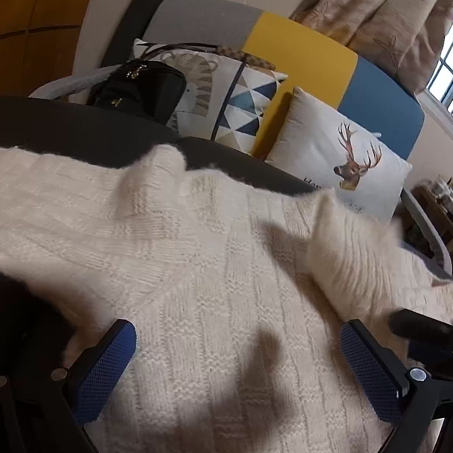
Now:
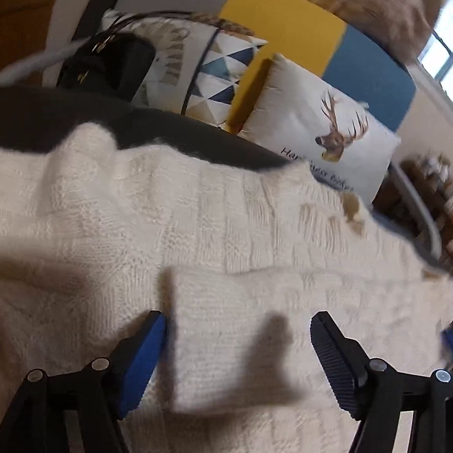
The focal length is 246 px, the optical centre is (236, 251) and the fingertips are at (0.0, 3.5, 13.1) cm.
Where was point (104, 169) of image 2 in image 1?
[176, 185]
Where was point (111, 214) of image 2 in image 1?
[185, 222]
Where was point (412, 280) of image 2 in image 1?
[423, 287]
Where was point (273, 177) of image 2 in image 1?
[306, 200]
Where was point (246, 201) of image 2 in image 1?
[286, 220]
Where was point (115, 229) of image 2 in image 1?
[189, 235]
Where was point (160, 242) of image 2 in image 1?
[224, 248]
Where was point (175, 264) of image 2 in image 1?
[237, 266]
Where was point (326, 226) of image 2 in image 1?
[352, 245]
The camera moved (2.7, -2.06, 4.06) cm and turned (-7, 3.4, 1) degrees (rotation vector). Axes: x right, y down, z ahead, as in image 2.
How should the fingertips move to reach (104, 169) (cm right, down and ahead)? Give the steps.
In image 1: (176, 185)
Lens distortion: too large to triangulate
Depth by eye ≈ 12.8 cm
Right of the camera ≈ -8.1 cm
Down from the camera ≈ -5.0 cm
Offset = (right, down, depth) - fingertips = (-8.1, -5.0, 12.8) - (0.0, 3.5, 13.1) = (-8.1, -8.5, -0.3) cm
Is that point where the fingertips would close? no
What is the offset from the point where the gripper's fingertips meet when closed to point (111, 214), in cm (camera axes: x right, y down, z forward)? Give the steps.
In image 1: (185, 222)
Lens distortion: too large to triangulate
Depth by eye ≈ 12.0 cm
Right of the camera ≈ -6.8 cm
Down from the camera ≈ -2.0 cm
Offset = (right, down, depth) - fingertips = (-6.8, -2.0, 12.0) - (0.0, 3.5, 13.1) = (-6.8, -5.5, -1.1) cm
Is that point where the fingertips would close? no
